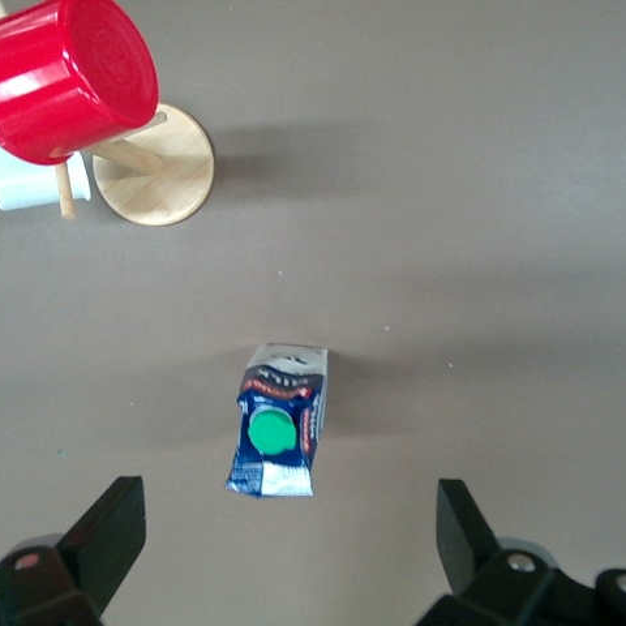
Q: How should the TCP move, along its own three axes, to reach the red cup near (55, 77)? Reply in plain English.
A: The arm brings its fingertips to the red cup near (55, 77) by translating the gripper 11.5 centimetres to the left, 16.9 centimetres up and 8.6 centimetres forward.
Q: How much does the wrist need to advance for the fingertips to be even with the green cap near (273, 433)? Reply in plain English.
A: In the pointing direction, the distance still to close between the jaws and the green cap near (273, 433) is 20.3 centimetres.
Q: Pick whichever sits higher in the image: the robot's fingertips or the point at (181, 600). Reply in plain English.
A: The robot's fingertips are higher in the image.
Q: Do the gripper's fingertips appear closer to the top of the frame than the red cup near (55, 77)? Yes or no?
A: No.
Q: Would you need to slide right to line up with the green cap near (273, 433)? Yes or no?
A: No
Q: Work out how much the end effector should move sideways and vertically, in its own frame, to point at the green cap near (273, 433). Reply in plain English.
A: The sideways and vertical offset from the gripper's axis to the green cap near (273, 433) is 2.6 centimetres to the left and 4.0 centimetres down.
